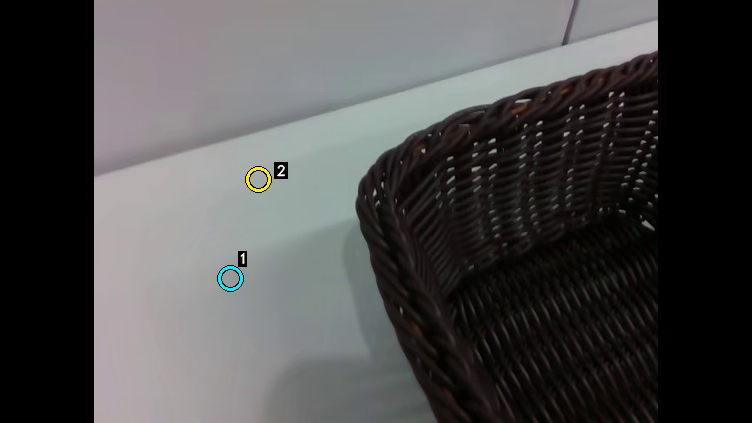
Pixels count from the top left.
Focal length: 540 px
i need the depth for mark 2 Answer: 395 millimetres
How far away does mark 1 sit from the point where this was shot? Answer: 344 millimetres
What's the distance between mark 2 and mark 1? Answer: 84 millimetres
